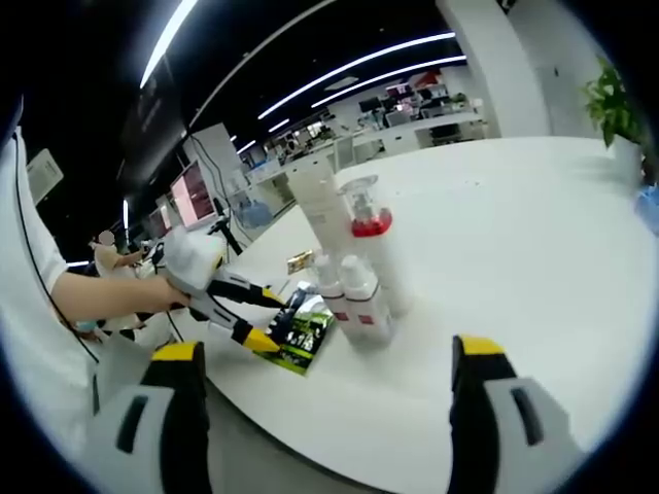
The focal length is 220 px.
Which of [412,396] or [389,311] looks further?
[389,311]

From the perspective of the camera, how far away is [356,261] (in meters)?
0.184

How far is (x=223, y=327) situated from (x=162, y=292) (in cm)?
10.0

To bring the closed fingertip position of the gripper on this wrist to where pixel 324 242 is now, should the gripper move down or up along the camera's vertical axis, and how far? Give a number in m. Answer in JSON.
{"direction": "up", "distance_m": 0.059}

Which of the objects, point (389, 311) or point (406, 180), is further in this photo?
point (406, 180)

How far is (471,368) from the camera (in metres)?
0.064

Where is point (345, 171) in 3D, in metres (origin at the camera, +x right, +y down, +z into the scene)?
(0.100, -0.414, 1.153)

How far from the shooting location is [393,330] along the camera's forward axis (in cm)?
23.3

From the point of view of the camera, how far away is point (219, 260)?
24.7cm

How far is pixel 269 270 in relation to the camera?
509 mm

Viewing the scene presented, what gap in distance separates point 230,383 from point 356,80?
233.89 inches

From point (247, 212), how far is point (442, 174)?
3455mm

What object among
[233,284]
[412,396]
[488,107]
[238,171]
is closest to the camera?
[412,396]

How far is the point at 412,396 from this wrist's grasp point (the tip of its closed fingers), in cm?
11.4

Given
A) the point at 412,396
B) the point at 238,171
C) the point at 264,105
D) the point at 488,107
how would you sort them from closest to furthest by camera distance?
the point at 412,396 → the point at 488,107 → the point at 238,171 → the point at 264,105

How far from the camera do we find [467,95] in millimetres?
3324

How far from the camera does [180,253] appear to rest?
208 mm

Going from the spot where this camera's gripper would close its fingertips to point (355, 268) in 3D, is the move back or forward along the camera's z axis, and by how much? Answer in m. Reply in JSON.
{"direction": "forward", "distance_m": 0.056}

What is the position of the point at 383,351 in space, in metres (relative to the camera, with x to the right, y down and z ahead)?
(0.063, 0.119, 0.215)

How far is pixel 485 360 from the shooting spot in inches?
2.54

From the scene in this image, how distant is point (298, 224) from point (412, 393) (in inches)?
23.75

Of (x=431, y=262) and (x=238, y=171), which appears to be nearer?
(x=431, y=262)

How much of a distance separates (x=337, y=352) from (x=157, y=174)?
89.4cm

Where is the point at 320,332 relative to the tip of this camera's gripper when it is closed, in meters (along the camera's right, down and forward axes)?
(-0.020, 0.062, 0.145)

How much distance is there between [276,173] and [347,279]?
3.396 metres

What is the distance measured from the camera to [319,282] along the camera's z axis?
0.208m

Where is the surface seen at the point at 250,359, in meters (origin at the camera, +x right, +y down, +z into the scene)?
(-0.116, 0.172, 0.278)
